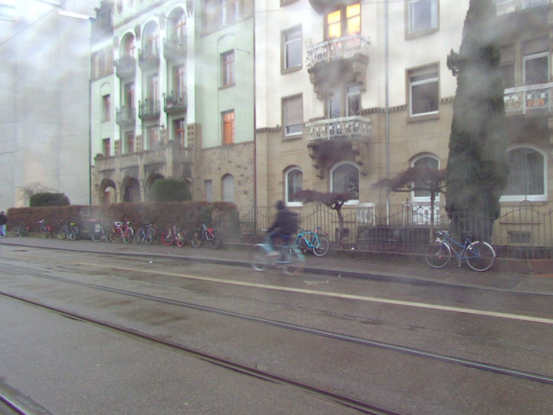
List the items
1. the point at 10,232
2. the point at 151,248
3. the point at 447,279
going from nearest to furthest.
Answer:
1. the point at 447,279
2. the point at 151,248
3. the point at 10,232

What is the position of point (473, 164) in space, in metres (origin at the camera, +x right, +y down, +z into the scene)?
(5.09, -1.08, 10.79)

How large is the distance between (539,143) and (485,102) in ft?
17.1

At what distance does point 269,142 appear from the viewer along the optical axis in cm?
2377

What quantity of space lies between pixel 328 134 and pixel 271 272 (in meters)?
11.2

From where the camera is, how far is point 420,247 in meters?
13.2

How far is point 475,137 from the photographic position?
10.8m

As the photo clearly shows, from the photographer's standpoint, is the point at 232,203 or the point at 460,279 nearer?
the point at 460,279

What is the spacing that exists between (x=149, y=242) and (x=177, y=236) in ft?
7.89

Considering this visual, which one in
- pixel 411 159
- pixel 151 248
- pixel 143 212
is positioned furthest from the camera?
pixel 143 212

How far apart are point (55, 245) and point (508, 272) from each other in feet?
71.5

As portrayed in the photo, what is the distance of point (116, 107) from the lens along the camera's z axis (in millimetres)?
34562

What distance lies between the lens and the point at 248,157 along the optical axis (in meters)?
25.0

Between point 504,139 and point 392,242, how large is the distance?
504 centimetres

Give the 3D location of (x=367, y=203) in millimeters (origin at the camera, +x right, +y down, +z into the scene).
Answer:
(3419, -133, 16185)

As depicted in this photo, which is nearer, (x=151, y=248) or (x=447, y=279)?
(x=447, y=279)

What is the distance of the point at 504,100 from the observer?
432 inches

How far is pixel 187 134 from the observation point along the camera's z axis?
28042mm

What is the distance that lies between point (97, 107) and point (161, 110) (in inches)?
412

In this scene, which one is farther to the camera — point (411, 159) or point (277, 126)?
point (277, 126)

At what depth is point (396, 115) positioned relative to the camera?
1850cm

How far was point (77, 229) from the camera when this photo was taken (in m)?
25.6

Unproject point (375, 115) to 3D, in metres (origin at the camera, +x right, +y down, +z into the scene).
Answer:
(4.35, -3.94, 18.85)
